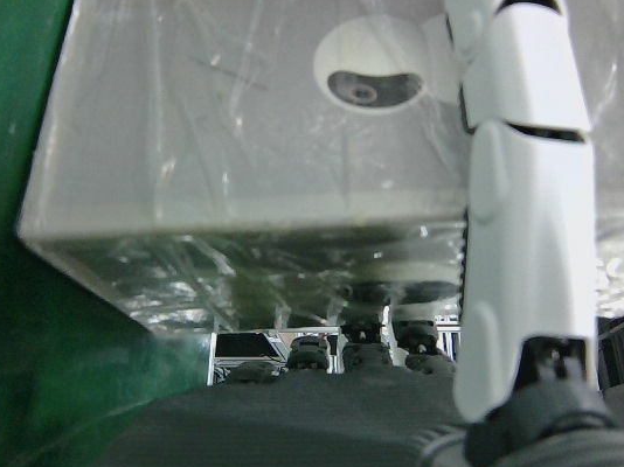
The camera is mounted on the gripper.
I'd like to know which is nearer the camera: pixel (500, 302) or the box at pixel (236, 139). pixel (500, 302)
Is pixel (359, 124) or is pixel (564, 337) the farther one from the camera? pixel (359, 124)
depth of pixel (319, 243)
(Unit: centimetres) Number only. 10.3
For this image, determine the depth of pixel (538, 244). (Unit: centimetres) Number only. 7.2
